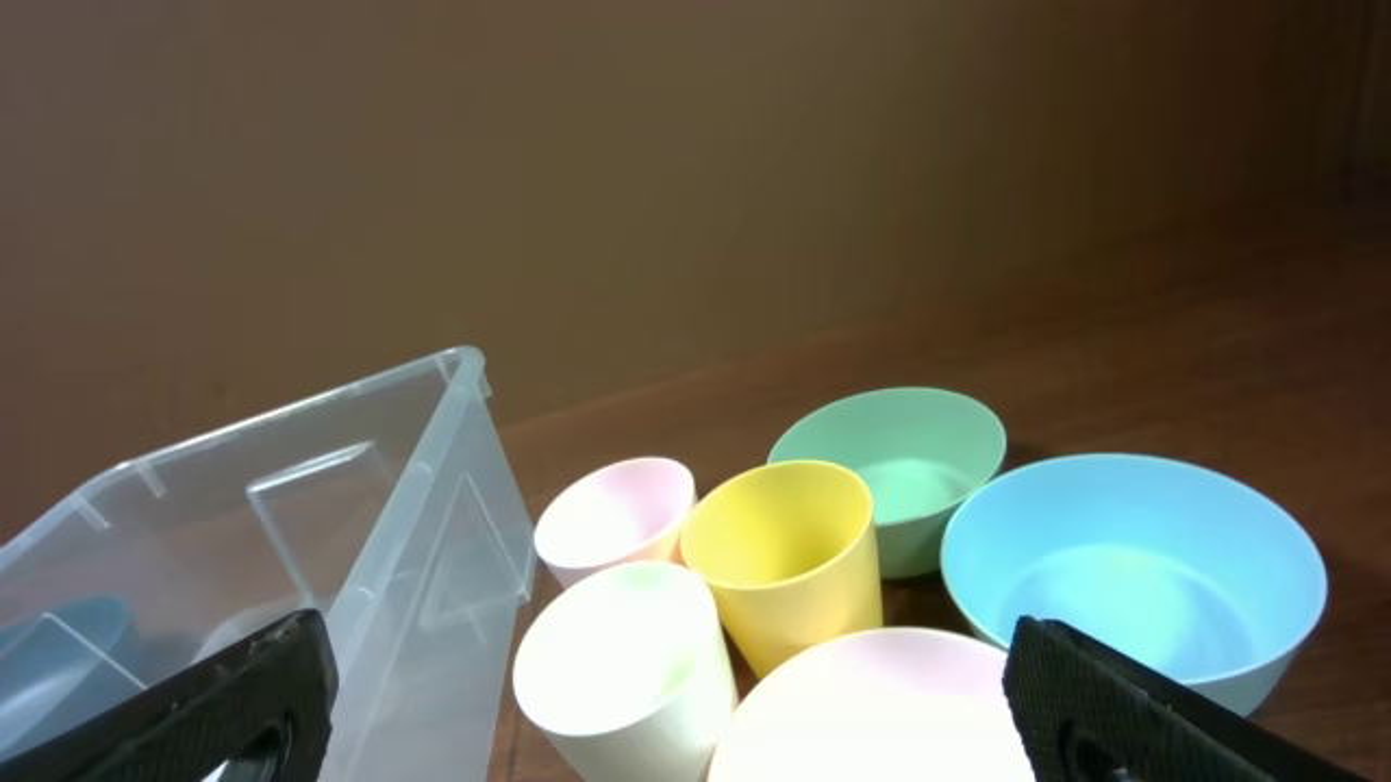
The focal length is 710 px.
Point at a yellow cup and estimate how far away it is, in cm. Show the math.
Position in the image: (779, 550)
Opposite edges: (753, 471), (825, 639)
Apparent size = sqrt((825 - 753)^2 + (639 - 471)^2) = 183 px
True size ≈ 7.8 cm
Depth = focal length * true size / apparent size = 710 * 7.8 / 183 = 30.3 cm
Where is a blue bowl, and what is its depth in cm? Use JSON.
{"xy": [1133, 546], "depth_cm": 30.5}
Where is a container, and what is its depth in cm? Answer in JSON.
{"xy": [335, 509], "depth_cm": 44.9}
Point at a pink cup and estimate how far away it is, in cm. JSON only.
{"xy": [611, 522], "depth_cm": 35.4}
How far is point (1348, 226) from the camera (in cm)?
49.5
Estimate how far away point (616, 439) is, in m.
0.566
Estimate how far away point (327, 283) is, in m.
0.591
